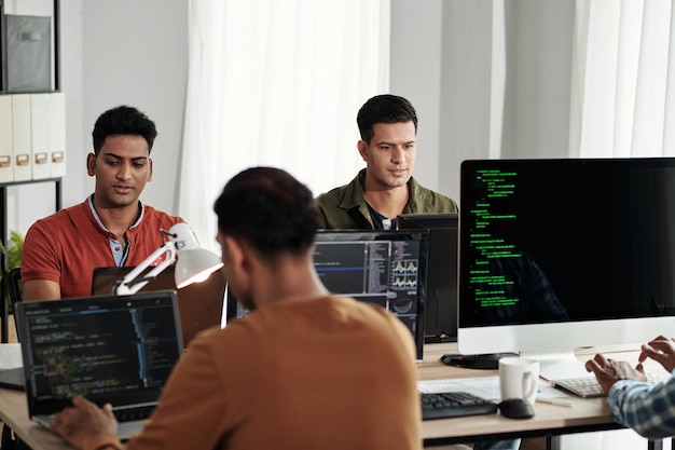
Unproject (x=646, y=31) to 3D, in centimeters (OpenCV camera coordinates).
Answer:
(114, -71, 376)

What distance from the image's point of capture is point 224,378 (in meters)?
1.46

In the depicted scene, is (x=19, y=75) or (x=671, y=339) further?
(x=19, y=75)

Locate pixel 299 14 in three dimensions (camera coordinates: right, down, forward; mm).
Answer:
(-199, -1091, 5297)

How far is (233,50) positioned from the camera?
5.33m

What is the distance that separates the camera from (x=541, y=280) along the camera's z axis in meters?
2.57

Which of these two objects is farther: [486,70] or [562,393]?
[486,70]

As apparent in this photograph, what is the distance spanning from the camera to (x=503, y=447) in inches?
120

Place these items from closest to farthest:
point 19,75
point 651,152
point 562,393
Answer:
point 562,393 < point 651,152 < point 19,75

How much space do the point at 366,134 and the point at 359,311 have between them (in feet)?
6.46

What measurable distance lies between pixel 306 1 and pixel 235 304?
10.3 feet

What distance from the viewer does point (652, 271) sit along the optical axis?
8.73 feet

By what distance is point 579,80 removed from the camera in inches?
165

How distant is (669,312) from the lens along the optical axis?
8.83 feet

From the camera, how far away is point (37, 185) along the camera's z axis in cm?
496

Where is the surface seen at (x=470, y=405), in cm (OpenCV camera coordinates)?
(30, 40, 228)

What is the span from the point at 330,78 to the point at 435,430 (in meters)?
3.40

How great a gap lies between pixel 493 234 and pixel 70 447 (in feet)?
3.66

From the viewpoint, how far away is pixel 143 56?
5273mm

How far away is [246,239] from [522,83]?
11.0ft

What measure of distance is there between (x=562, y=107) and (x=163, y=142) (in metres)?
2.12

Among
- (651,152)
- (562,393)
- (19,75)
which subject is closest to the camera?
(562,393)

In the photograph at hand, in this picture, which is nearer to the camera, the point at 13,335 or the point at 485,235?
the point at 485,235
